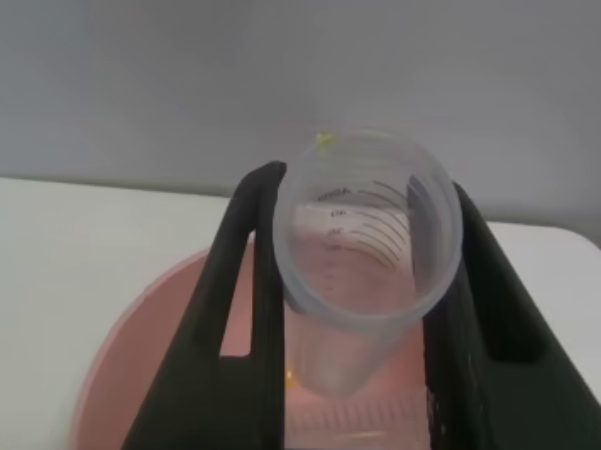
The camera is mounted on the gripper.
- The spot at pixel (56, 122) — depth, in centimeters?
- 27.4 centimeters from the camera.
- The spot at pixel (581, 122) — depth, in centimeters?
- 25.2 centimeters from the camera.
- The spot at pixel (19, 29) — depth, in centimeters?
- 22.6 centimeters from the camera.
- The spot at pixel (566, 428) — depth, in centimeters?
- 6.7 centimeters from the camera.
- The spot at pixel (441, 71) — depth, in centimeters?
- 23.2 centimeters from the camera.
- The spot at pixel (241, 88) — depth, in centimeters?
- 24.7 centimeters from the camera.
